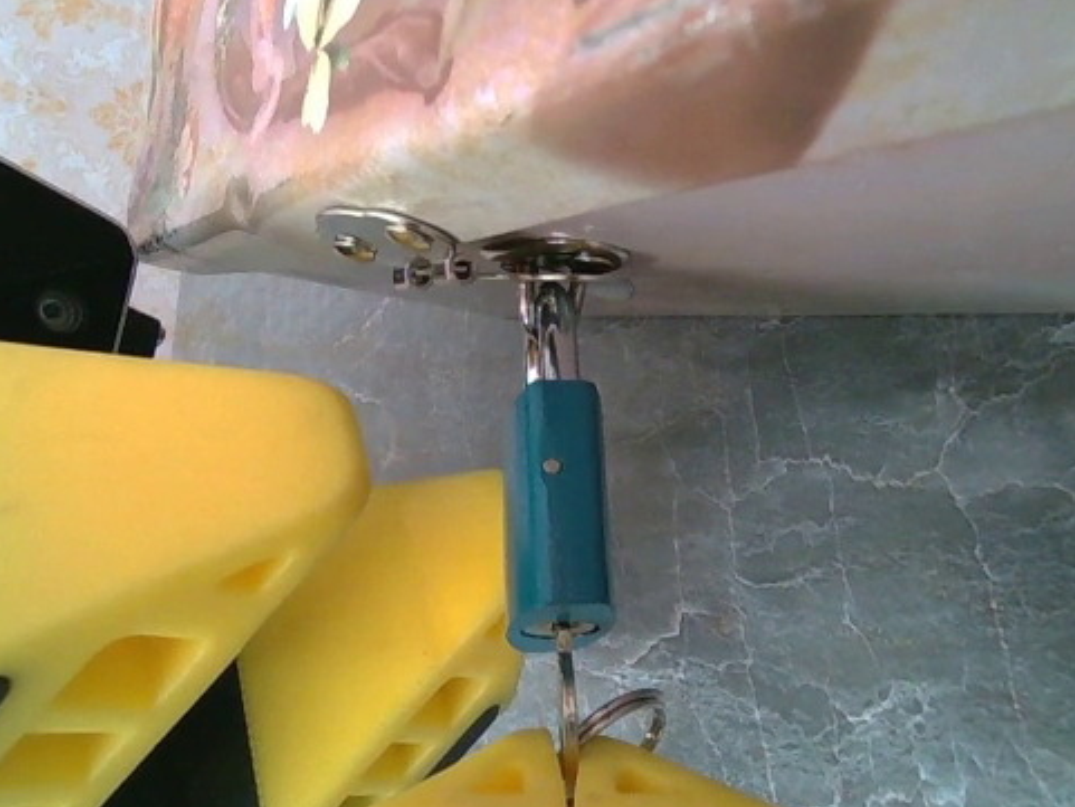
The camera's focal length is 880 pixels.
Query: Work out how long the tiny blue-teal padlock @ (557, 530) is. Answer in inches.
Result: Approx. 1.0 in
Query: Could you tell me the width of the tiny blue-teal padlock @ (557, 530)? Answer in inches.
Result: Approx. 0.4 in
